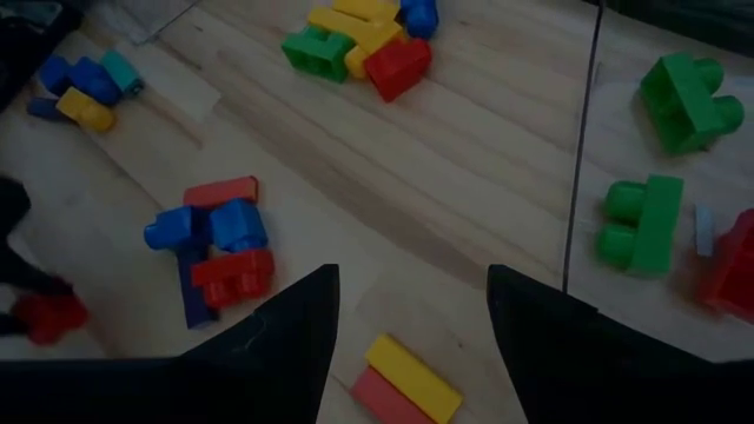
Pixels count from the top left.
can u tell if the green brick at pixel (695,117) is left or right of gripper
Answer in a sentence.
Aligning the TCP with the green brick at pixel (695,117) requires a shift to the right.
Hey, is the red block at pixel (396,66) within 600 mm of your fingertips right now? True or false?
true
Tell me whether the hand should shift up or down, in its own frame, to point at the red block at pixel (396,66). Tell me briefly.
You'd move up.
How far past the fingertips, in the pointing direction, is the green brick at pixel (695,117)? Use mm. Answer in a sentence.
The axial distance from the jaws to the green brick at pixel (695,117) is 169 mm.
